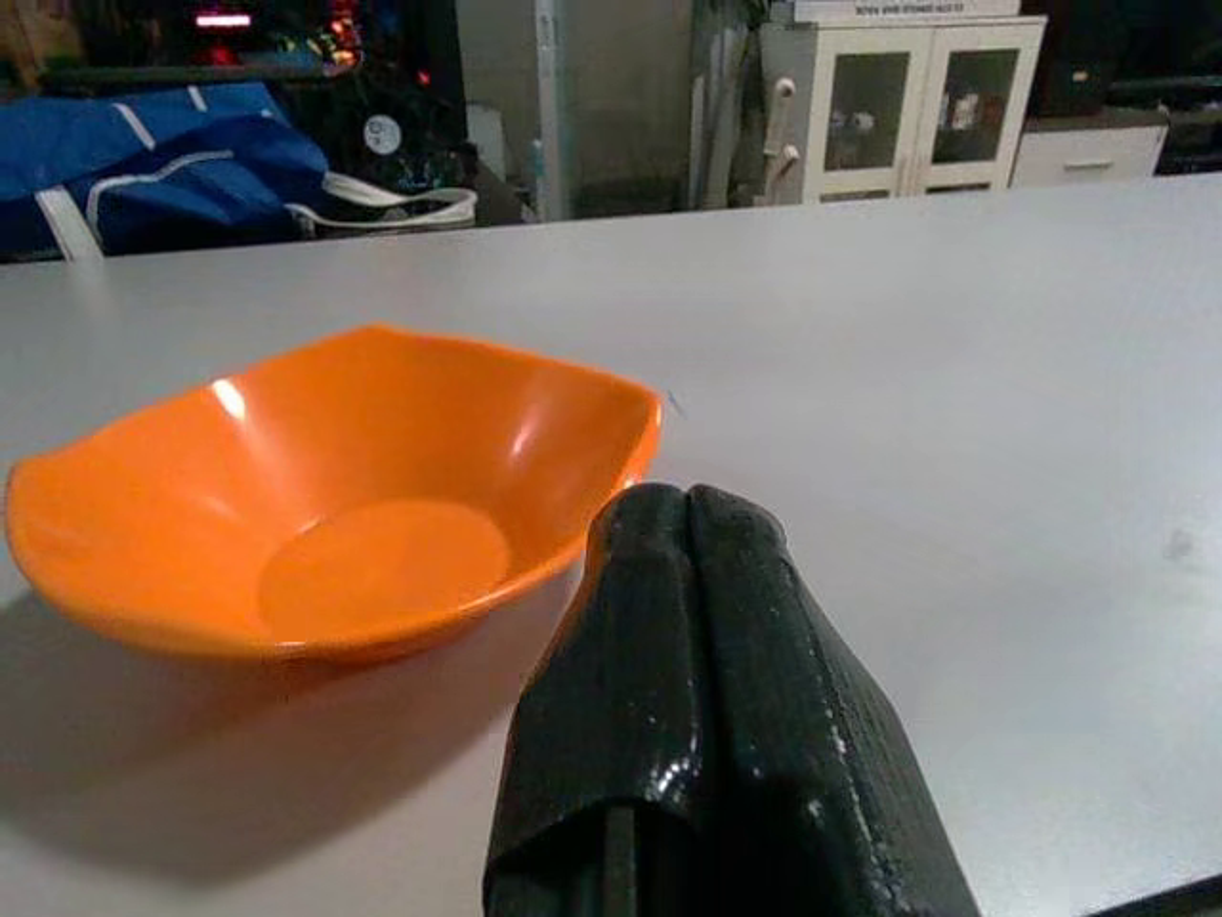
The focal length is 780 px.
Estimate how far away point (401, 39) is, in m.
1.15
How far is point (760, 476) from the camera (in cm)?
33.0
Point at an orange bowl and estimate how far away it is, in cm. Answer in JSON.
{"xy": [337, 501], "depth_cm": 30.2}
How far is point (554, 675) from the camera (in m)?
0.07
